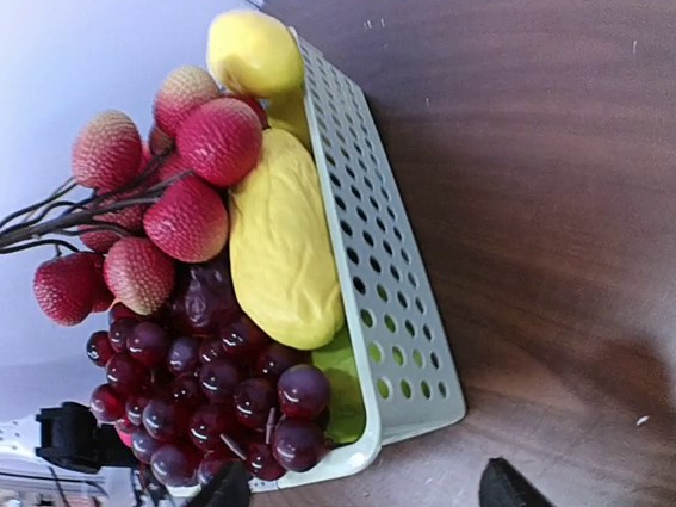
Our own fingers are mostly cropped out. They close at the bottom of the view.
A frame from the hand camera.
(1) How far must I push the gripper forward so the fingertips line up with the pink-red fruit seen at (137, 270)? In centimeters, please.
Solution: 8.9 cm
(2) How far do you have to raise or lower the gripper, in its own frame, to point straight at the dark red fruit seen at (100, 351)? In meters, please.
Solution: down: 0.026 m
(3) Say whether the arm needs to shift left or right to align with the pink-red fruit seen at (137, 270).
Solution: left
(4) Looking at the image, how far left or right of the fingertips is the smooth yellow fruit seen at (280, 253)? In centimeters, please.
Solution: left: 3.3 cm
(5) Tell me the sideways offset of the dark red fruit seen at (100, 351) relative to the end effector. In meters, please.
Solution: left: 0.140 m
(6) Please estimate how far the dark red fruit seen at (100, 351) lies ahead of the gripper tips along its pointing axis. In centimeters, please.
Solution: 8.6 cm
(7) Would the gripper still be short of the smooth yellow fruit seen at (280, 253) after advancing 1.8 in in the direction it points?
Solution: yes
